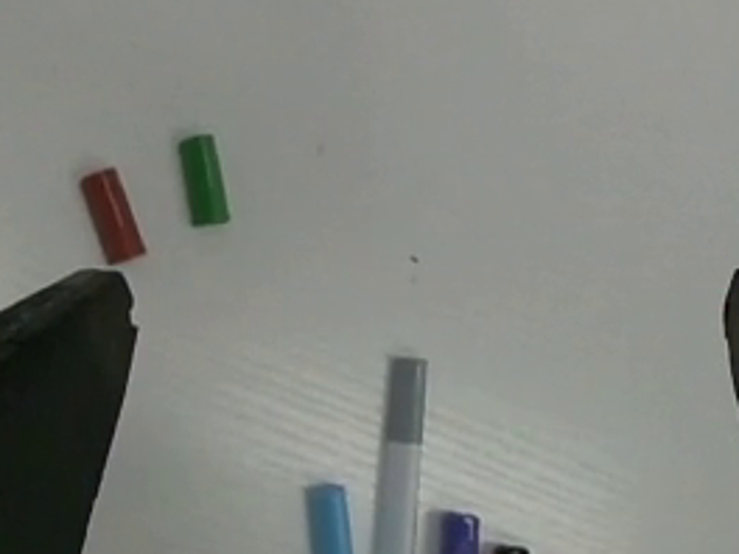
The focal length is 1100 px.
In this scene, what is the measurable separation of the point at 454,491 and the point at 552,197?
12.1 centimetres

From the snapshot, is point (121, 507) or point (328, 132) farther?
point (328, 132)

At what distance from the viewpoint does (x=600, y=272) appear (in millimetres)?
443

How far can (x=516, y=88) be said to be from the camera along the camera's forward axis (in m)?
0.433

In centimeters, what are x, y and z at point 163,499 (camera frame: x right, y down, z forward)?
(-6.5, 7.0, 36.7)

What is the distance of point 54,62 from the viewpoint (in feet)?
1.190

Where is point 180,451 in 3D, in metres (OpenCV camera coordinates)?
(-0.061, 0.056, 0.370)

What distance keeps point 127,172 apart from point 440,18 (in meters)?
0.137

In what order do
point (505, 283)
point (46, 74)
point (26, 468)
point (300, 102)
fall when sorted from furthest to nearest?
point (505, 283) → point (300, 102) → point (46, 74) → point (26, 468)

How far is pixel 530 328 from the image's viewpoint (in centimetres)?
42.7

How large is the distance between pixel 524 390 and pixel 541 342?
0.020m

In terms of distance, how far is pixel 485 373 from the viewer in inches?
16.43

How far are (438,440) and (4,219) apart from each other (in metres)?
0.169

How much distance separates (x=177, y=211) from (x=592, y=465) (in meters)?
0.189

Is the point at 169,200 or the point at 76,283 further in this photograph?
the point at 169,200

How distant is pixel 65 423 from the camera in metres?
0.133

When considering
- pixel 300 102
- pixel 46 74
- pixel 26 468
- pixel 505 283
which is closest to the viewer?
pixel 26 468

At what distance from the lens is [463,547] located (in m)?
0.399

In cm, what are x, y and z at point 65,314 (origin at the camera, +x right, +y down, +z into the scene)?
(-3.5, 0.4, 13.2)

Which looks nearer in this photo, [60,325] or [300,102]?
[60,325]

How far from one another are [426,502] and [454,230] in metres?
0.100

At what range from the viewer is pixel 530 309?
42.8 centimetres

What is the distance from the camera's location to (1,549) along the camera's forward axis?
11.7 centimetres
